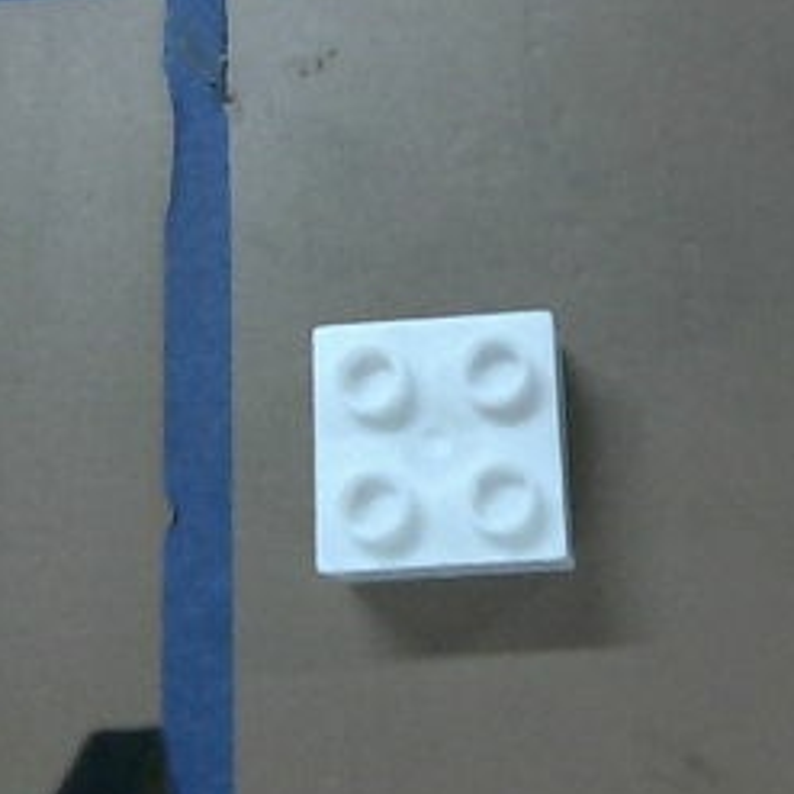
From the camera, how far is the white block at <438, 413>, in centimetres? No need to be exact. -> 19 cm
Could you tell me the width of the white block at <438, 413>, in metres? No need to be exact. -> 0.03 m
